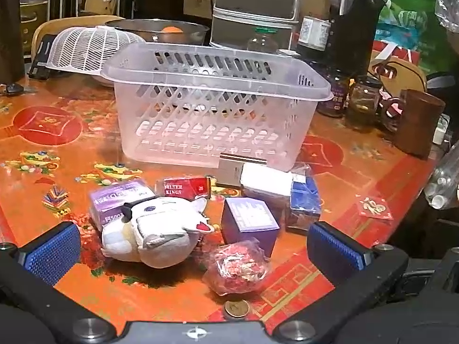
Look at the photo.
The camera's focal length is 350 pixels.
Name the side of the round coin at (239, 308) where the white stuffed toy is, right or left. Answer in JSON.
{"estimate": "left"}
If the round coin at (239, 308) and the white stuffed toy traded places, would the white stuffed toy end up to the left or right of the round coin at (239, 308)? Answer in JSON.
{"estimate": "right"}
Which side edge, left or right, could the purple box at (105, 200) reach only after the longer sideways trip? Answer in JSON.
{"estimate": "right"}
If the purple box at (105, 200) were pushed a little toward the left edge of the frame, would it get farther from the centre? Answer in JSON.
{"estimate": "yes"}
